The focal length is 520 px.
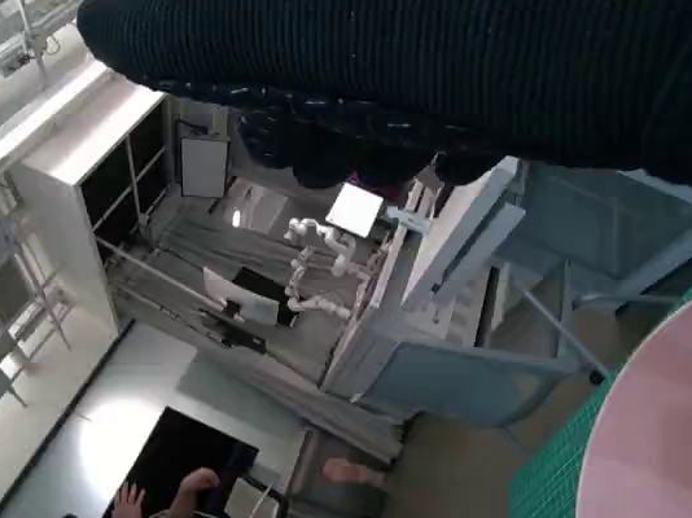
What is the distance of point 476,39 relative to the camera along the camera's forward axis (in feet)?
0.223

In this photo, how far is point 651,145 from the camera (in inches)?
2.65

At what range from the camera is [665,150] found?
67 mm

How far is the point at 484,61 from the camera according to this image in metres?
0.069

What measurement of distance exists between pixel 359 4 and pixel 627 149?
41 mm

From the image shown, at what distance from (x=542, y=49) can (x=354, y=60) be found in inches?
0.96

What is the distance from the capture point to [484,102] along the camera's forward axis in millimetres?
71

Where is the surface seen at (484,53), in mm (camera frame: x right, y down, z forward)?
(18, -27, 68)

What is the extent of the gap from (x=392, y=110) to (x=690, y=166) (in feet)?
0.128

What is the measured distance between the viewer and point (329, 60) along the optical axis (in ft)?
0.239

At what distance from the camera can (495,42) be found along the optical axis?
2.66 inches

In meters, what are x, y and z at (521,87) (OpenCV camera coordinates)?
(0.023, -0.023, 0.069)

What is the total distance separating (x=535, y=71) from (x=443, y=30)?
13 millimetres

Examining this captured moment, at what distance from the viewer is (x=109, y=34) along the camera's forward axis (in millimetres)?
82

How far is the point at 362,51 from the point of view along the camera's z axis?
7.1 centimetres

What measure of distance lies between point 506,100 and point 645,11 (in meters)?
0.018

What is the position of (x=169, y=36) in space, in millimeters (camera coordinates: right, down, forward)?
(-27, -35, 78)
